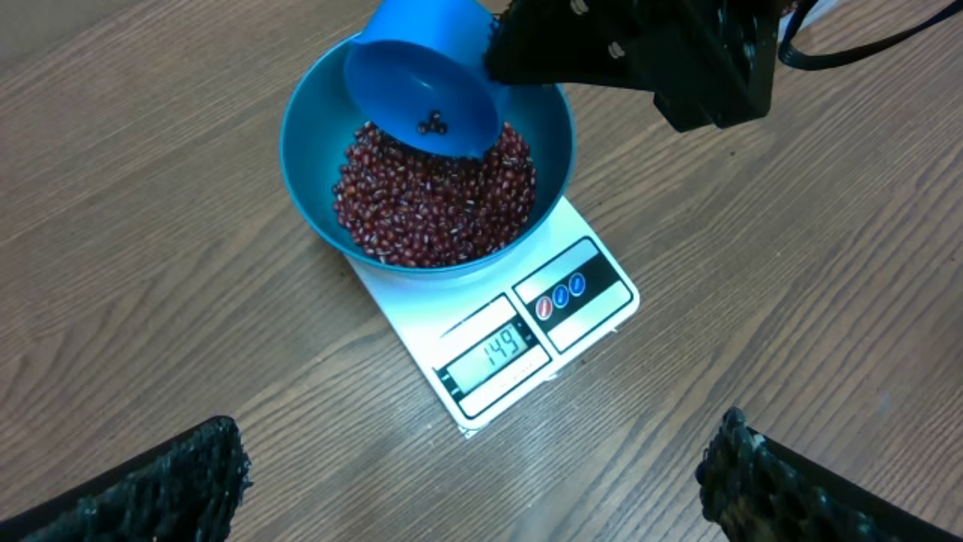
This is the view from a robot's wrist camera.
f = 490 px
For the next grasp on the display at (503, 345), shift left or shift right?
Should be right.

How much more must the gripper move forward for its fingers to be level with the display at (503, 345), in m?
0.198m.

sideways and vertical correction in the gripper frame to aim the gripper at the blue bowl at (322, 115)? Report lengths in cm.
Shift 10.0cm to the left and 2.6cm up.

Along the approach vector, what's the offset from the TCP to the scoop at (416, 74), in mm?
200mm ahead.

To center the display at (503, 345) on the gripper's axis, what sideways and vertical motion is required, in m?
You'd move 0.013m to the right and 0.113m down.

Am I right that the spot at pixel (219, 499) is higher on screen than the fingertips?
No.

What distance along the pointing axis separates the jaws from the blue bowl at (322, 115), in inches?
Approx. 9.7in.

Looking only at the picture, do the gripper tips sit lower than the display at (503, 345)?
Yes.

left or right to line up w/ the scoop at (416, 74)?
Left for the scoop at (416, 74).

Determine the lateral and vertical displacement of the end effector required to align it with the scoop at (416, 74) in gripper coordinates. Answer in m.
The gripper should go 0.035m to the left and 0.053m up.

